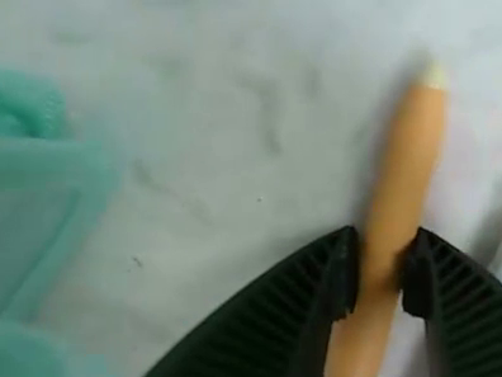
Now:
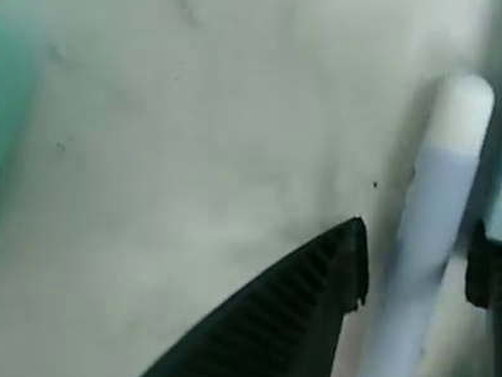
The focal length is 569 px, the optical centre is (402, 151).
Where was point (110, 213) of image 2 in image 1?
[172, 326]
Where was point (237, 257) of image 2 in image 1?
hidden
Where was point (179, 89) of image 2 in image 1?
[254, 213]
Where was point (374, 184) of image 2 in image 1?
hidden
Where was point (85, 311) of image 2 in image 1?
out of view
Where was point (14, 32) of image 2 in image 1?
[101, 149]
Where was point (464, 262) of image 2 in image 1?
out of view
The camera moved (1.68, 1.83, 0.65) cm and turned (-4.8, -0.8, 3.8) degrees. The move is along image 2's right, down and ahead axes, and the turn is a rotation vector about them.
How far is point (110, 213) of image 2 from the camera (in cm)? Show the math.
Match in image 1: (172, 326)
Lens distortion: small
Without the rotation = (172, 326) rotated by (4.8, 0.8, -3.8) degrees = (196, 288)
Shift in x = 196 - 110 = 86 px
Pixels from centre = 196 - 402 = -206 px
Depth = (focal length * move right - pixels from centre * move ahead) / shift = (569 * 1.68 - (-206) * 0.65) / 86 = (955.92 - (-133.9)) / 86 = 1089.82 / 86 = 12.7 cm
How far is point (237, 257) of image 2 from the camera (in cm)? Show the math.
Match in image 1: hidden, so can't triangulate
Depth by eye ~ 13.0 cm
